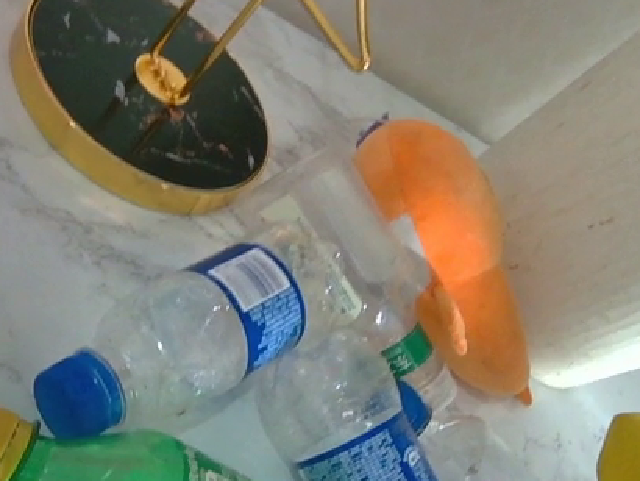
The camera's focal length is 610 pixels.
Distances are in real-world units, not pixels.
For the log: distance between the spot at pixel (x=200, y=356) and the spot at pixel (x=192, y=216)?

4.7 in

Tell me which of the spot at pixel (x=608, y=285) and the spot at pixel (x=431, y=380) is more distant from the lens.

The spot at pixel (x=608, y=285)

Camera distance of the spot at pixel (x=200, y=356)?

9.1 in

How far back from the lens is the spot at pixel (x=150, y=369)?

8.8 in

